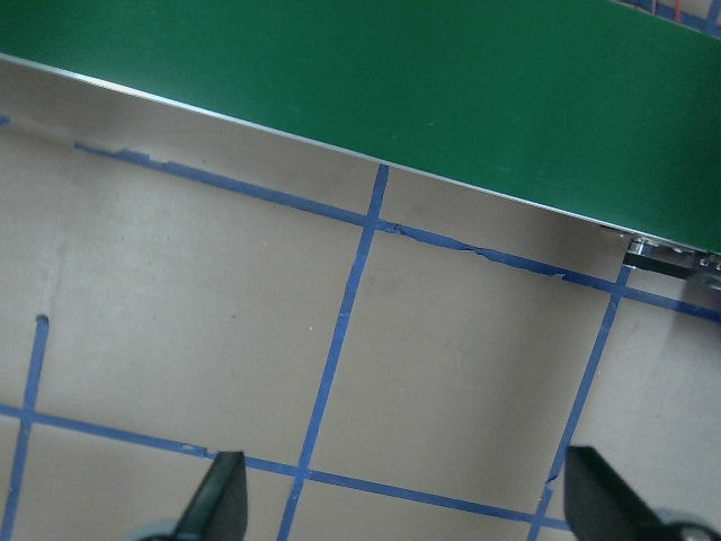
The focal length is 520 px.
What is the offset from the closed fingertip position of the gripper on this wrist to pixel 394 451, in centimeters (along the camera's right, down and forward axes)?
(1.9, 11.0, 33.0)

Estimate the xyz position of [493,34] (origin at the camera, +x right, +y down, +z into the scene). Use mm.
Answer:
(92, -166, 363)

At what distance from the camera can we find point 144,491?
0.478 meters

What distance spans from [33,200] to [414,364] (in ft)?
1.150

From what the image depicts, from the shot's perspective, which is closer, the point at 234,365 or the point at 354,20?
the point at 354,20

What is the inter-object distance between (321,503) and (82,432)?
22.5 cm

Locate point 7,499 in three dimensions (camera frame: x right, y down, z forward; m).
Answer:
(-0.319, 0.205, 0.467)

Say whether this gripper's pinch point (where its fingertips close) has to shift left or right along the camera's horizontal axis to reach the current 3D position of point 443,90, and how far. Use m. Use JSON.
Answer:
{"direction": "right", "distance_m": 0.045}

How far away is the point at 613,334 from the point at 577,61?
0.251 m

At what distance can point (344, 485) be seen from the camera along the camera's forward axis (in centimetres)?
49.2

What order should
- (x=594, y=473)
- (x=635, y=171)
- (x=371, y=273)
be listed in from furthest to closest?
(x=371, y=273) > (x=635, y=171) > (x=594, y=473)

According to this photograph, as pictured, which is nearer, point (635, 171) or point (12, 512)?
point (635, 171)

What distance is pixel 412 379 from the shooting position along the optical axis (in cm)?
47.9

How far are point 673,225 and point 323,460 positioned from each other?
35.4cm

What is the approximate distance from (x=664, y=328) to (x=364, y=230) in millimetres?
296

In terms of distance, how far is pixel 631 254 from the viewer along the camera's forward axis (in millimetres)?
432

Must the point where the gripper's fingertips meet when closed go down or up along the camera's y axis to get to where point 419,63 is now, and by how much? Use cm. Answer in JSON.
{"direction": "up", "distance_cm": 20.3}

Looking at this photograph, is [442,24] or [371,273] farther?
[371,273]

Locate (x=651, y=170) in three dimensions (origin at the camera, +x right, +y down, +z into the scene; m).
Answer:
(0.214, -0.075, 0.386)

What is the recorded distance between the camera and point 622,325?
1.589ft

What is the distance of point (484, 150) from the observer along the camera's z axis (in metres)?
0.375

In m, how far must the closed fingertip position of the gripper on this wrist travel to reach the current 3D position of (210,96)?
0.288

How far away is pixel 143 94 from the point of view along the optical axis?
1.158 feet

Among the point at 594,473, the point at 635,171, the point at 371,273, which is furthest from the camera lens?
the point at 371,273

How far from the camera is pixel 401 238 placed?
455 millimetres

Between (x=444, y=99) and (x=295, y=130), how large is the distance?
0.107m

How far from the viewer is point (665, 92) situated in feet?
1.235
